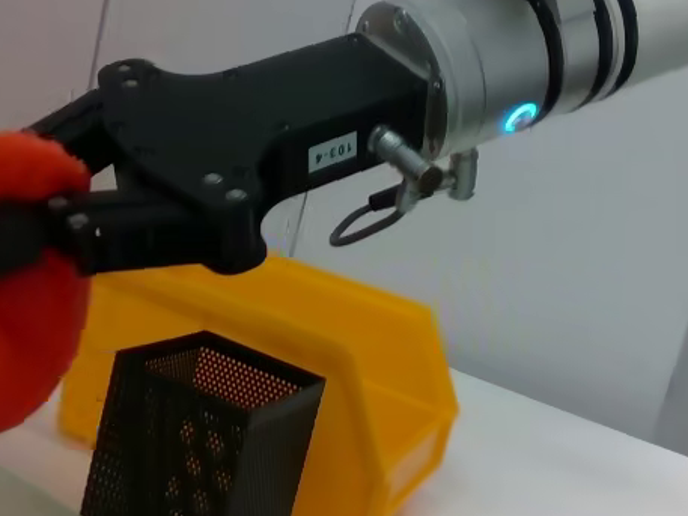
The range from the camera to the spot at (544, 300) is 928 millimeters.
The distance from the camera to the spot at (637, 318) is 904 millimeters.
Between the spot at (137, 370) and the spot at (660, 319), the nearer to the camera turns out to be the spot at (137, 370).
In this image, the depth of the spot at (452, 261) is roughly 952 millimeters.
